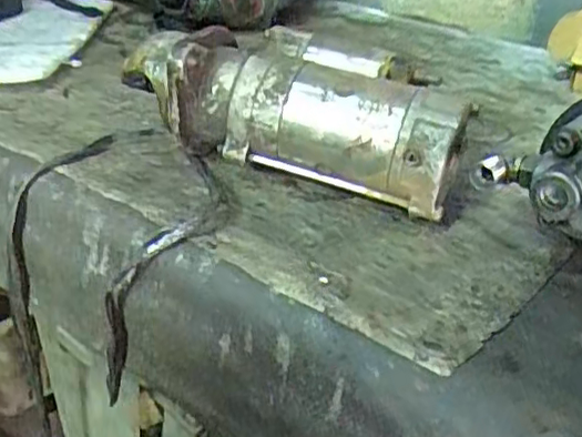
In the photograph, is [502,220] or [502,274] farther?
[502,220]

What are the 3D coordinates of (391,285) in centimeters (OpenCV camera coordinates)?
(6.0, 4.0, 39.9)

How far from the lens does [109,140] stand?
0.540 meters

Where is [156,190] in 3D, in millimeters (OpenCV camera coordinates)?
(-98, -21, 497)

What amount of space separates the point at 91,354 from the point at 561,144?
1.232ft

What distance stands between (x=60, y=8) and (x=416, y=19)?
0.533m

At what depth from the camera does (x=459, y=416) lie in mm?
314

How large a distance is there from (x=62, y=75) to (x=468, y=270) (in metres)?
0.464

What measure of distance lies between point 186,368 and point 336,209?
0.498 ft

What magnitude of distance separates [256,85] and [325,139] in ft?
0.199

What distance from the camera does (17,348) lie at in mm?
797

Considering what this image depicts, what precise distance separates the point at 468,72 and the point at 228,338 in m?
0.523

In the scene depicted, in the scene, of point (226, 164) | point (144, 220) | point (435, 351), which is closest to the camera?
point (435, 351)

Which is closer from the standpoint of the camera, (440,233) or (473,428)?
(473,428)

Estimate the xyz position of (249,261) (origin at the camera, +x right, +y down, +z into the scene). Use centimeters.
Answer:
(-2.5, 2.6, 40.7)

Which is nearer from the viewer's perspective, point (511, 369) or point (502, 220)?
point (511, 369)

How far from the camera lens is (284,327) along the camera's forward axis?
1.207 feet

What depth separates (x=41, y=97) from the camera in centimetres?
64.2

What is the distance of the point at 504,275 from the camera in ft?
1.369

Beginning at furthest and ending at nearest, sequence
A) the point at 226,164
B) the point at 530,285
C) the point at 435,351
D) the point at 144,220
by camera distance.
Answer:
the point at 226,164 → the point at 144,220 → the point at 530,285 → the point at 435,351

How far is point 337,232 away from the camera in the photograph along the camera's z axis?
45.6cm

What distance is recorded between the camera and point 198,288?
1.329 feet

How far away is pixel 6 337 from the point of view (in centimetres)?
78.1
